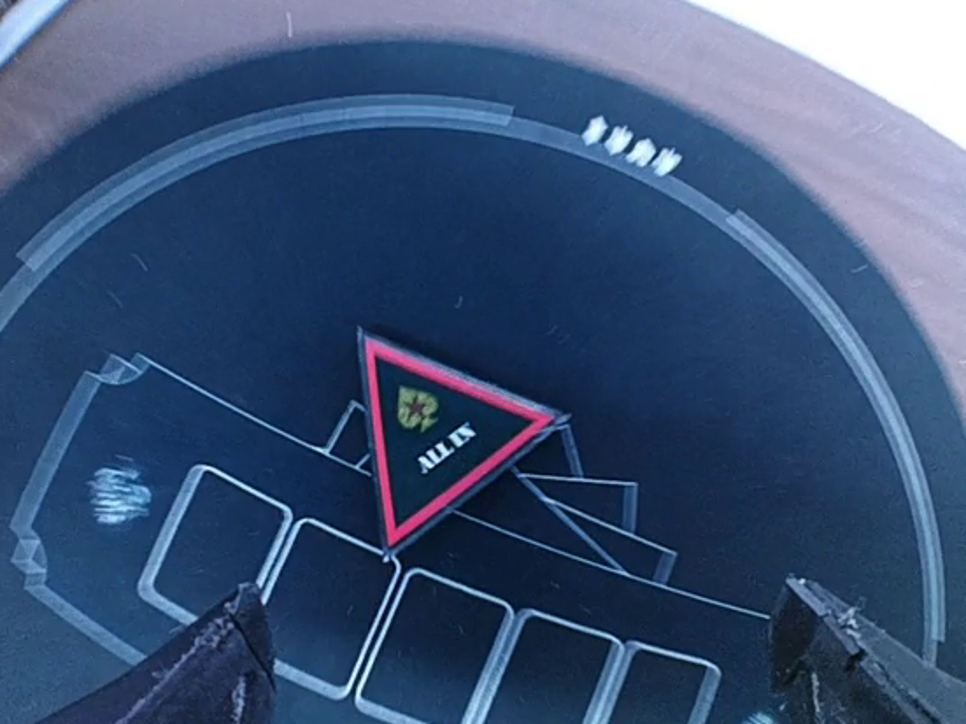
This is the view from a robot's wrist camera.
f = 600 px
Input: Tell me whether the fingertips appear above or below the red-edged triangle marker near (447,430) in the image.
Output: below
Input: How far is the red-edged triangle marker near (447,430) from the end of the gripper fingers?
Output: roughly 83 mm
